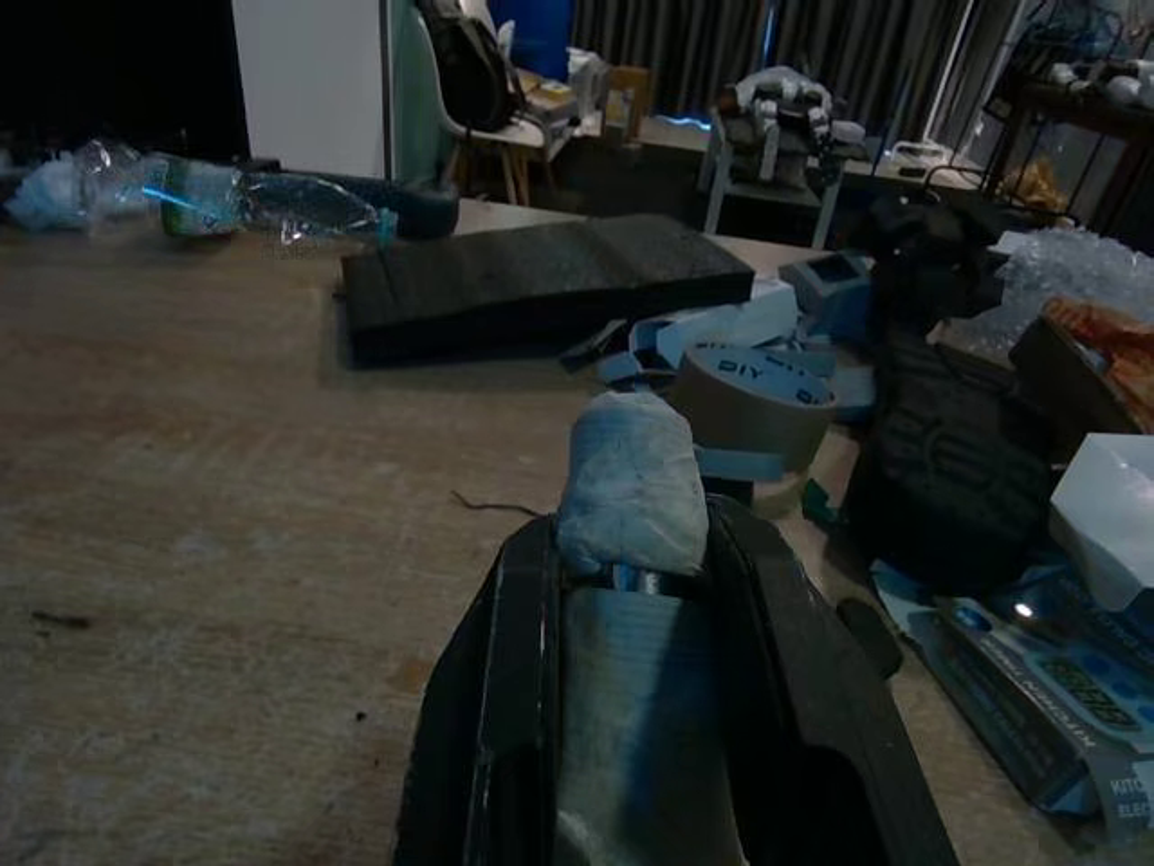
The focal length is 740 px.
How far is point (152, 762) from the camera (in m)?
0.188
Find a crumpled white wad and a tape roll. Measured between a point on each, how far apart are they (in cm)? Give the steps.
Crumpled white wad: pixel (630, 480), depth ≈ 9.7 cm
Tape roll: pixel (749, 406), depth ≈ 30.5 cm
Offset in the image plane ≈ 6.6 cm
Depth offset = 30.5 − 9.7 = 20.8 cm
Distance = √(offset in the image plane² + depth offset²) = √(6.6² + 20.8²) = 21.8 cm
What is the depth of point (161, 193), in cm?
49.1
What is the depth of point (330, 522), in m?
0.276
